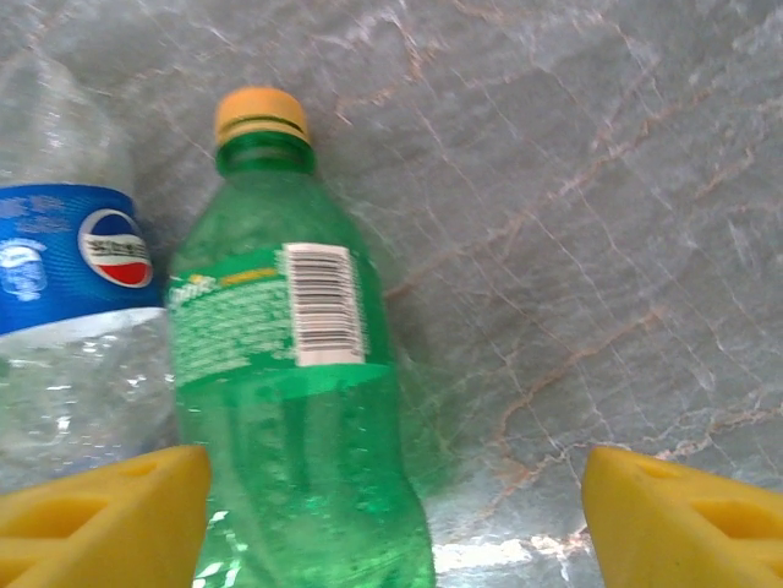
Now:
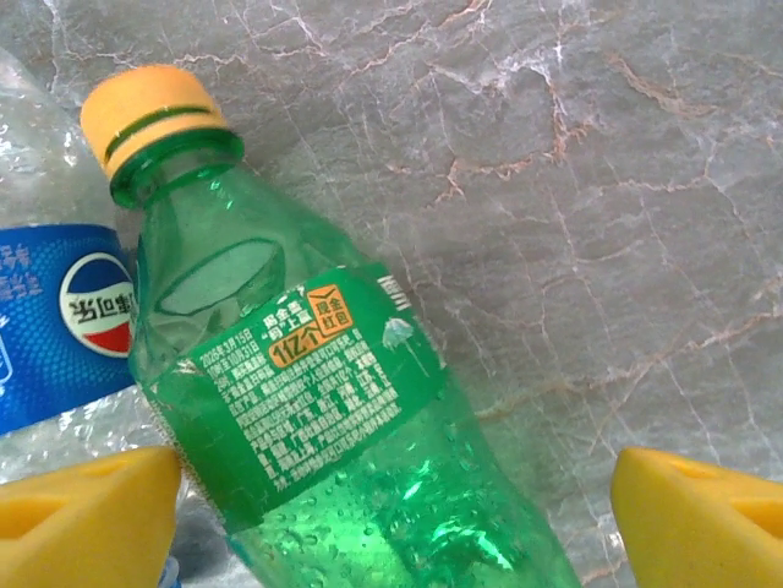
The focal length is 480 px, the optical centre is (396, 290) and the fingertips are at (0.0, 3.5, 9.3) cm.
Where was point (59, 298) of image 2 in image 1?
[77, 235]
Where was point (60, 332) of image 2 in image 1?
[79, 260]
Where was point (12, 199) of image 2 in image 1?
[55, 164]
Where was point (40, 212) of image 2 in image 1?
[75, 176]
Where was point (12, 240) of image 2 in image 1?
[54, 192]
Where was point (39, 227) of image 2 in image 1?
[73, 185]
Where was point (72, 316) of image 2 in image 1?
[89, 250]
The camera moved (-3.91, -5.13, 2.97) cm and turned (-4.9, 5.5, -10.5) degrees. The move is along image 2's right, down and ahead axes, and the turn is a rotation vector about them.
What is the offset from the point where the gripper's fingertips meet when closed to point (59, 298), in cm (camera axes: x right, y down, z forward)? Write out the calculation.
Match in image 1: (77, 235)
Lens distortion: small
With the camera's turn undone = (77, 235) rotated by (4.9, -5.5, 10.5) degrees = (20, 120)
Parallax in y = 120 - 298 = -178 px
Pixels from centre = 120 - 290 = -170 px
Depth = (focal length × move down - pixels from centre × move ahead) / parallax = (480 × (-5.13) - (-170) × 2.97) / (-178) = (-2462.4 - (-504.9)) / (-178) = -1957.5 / (-178) = 11.0 cm
Right of the camera = (x - centre x) × depth / focal length = (59 - 396) × 11.0 / 480 = -7.7 cm
Down from the camera = (y - centre y) × depth / focal length = (298 - 290) × 11.0 / 480 = 0.2 cm
Offset = (right, down, depth) - fingertips = (-7.7, 0.2, 11.0) - (0.0, 3.5, 9.3) = (-7.7, -3.3, 1.7) cm
Between the fingers? no
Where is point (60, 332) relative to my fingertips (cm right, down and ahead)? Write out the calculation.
Match in image 1: (79, 260)
Lens distortion: small
With the camera's turn undone = (79, 260) rotated by (4.9, -5.5, 10.5) degrees = (19, 148)
Parallax in y = 148 - 332 = -184 px
Pixels from centre = 148 - 290 = -142 px
Depth = (focal length × move down - pixels from centre × move ahead) / parallax = (480 × (-5.13) - (-142) × 2.97) / (-184) = (-2462.4 - (-421.74)) / (-184) = -2040.66 / (-184) = 11.1 cm
Right of the camera = (x - centre x) × depth / focal length = (60 - 396) × 11.1 / 480 = -7.8 cm
Down from the camera = (y - centre y) × depth / focal length = (332 - 290) × 11.1 / 480 = 1.0 cm
Offset = (right, down, depth) - fingertips = (-7.8, 1.0, 11.1) - (0.0, 3.5, 9.3) = (-7.8, -2.5, 1.8) cm
Between the fingers? no
